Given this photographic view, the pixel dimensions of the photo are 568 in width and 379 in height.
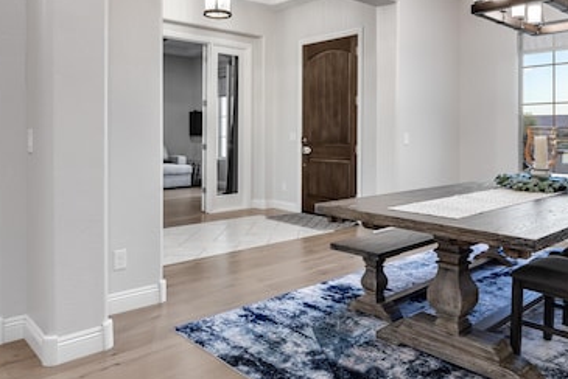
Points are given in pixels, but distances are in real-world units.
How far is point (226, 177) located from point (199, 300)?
3703 millimetres

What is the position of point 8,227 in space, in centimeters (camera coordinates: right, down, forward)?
(-140, 19, 252)

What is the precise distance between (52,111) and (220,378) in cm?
143

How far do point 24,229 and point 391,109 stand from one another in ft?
11.4

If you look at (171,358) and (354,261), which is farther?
(354,261)

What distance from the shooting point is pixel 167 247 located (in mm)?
4610

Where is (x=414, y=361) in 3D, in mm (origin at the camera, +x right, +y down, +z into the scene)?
(624, 809, 2337)

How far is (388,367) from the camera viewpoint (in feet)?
7.49

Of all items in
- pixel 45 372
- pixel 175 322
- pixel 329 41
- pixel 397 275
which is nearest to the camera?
pixel 45 372

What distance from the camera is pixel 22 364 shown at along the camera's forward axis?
7.74 ft

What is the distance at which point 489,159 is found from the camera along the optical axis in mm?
5395

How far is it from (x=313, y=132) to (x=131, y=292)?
3927 millimetres

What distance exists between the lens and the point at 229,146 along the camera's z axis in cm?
678

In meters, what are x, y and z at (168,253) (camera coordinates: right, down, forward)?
(-1.02, 0.56, 4.37)

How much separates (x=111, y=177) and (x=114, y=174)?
28mm

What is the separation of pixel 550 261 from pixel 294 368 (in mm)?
1351

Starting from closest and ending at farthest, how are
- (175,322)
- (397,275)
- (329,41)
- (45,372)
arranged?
(45,372) < (175,322) < (397,275) < (329,41)

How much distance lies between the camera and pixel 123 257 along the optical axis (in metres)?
2.99

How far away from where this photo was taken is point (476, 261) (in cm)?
387

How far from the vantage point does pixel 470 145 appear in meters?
5.54

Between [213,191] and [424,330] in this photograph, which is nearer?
[424,330]

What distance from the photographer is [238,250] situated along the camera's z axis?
449 cm

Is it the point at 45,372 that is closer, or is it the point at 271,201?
the point at 45,372
